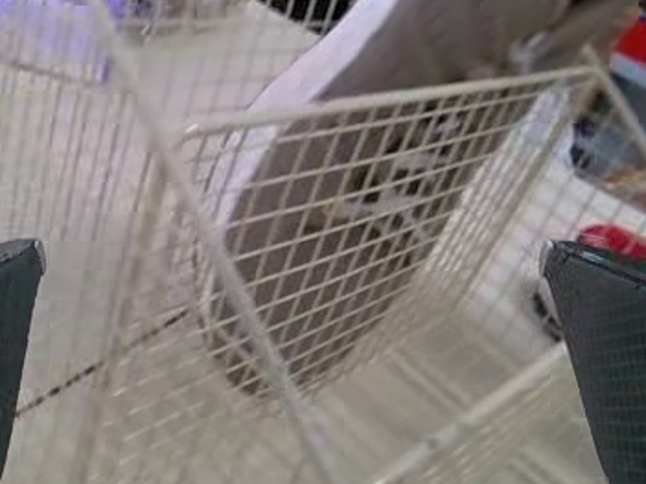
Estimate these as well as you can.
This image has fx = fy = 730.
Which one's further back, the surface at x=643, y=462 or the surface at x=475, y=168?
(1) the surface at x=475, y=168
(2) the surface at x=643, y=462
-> (1) the surface at x=475, y=168
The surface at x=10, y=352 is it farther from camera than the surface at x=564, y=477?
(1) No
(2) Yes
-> (1) No
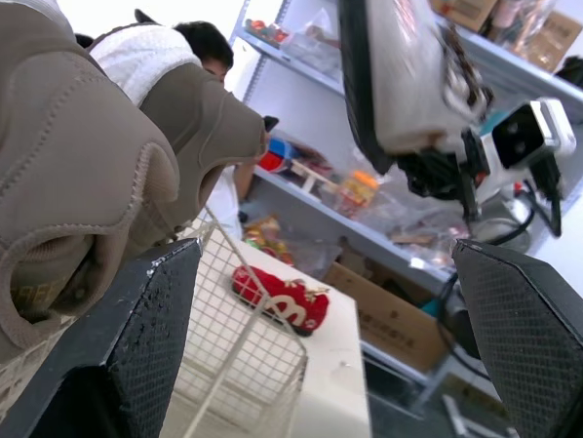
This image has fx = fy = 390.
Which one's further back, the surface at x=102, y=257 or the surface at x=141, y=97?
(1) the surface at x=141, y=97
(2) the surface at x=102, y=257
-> (1) the surface at x=141, y=97
